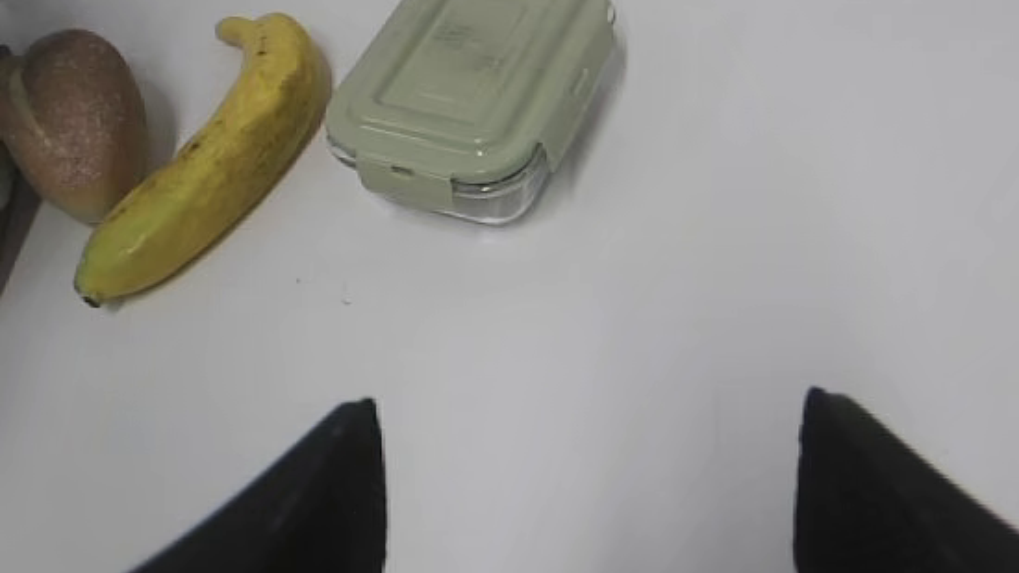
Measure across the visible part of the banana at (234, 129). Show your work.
Actual size ≈ 14.6 cm
Edges: (136, 291), (298, 25)
Apparent size = sqrt((298 - 136)^2 + (291 - 25)^2) = 311 px
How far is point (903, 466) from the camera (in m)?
0.098
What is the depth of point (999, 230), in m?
0.400
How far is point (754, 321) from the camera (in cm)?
38.4
